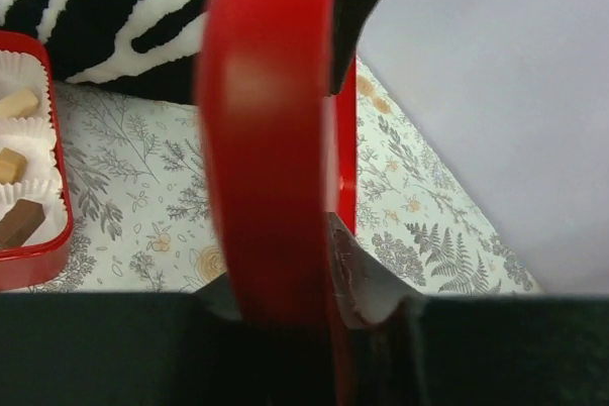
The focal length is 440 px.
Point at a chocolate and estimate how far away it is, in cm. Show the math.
Location: (20, 221)
Edges: (5, 214), (28, 236)
Span in pixels = sqrt((28 - 5)**2 + (236 - 214)**2) = 32 px
True span ~ 2.2 cm
Depth = focal length * true span / span in pixels = 440 * 2.2 / 32 = 30.3 cm
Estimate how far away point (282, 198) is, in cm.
6.2
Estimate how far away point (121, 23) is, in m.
0.358
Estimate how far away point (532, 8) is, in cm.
48.1
